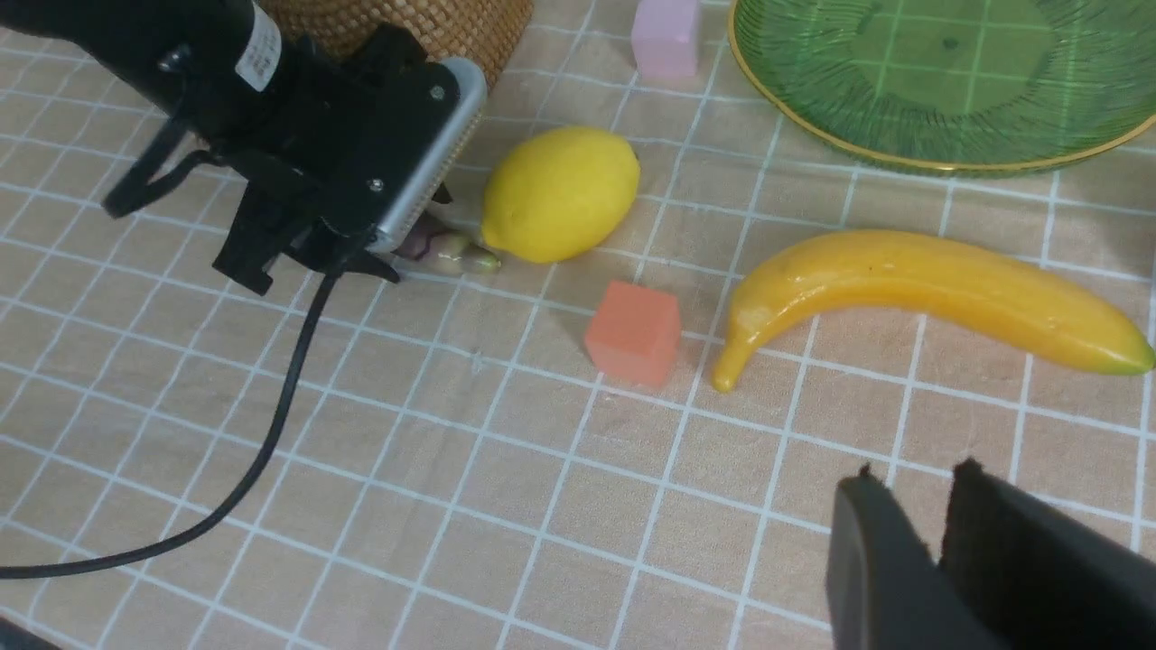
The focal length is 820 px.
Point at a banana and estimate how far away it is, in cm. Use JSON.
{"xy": [913, 272], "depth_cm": 37.6}
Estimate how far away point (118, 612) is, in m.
0.411
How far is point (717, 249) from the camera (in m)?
0.440
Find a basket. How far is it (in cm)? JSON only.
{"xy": [463, 28], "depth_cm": 48.0}
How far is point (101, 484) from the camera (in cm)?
44.9
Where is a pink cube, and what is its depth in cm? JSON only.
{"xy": [664, 34], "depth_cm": 47.4}
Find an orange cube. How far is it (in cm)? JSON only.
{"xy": [636, 326], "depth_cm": 38.7}
